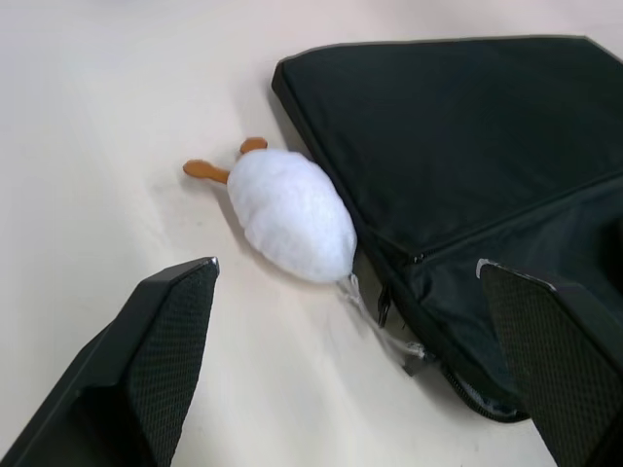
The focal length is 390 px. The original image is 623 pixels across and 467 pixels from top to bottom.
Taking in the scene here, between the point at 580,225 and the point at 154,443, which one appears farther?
the point at 580,225

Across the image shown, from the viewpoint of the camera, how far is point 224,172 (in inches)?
9.46

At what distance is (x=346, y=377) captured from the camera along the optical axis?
200mm

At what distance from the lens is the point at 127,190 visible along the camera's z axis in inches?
9.66

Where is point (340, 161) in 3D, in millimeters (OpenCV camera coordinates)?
(18, -46, 250)

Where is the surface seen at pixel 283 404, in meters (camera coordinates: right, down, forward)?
(-0.014, 0.085, 0.188)

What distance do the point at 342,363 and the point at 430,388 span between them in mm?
49

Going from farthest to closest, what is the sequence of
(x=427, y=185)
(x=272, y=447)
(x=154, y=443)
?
1. (x=427, y=185)
2. (x=272, y=447)
3. (x=154, y=443)

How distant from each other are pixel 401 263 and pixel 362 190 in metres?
0.05

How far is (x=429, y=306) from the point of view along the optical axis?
0.20m

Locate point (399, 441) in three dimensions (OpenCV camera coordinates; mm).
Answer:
(43, 103, 186)

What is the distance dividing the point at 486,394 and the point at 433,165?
0.14 meters

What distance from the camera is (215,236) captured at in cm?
23.6

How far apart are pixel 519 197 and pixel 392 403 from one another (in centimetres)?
15.2

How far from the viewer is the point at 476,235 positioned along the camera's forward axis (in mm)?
220

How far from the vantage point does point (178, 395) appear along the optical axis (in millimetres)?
75

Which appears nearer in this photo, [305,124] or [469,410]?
[469,410]

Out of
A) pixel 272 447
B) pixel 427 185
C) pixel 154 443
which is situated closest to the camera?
pixel 154 443

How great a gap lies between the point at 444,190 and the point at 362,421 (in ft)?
0.47

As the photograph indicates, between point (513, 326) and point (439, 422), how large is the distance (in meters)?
0.13

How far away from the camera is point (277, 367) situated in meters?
0.20

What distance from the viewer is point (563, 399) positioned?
0.07 meters

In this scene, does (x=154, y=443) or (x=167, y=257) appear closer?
(x=154, y=443)
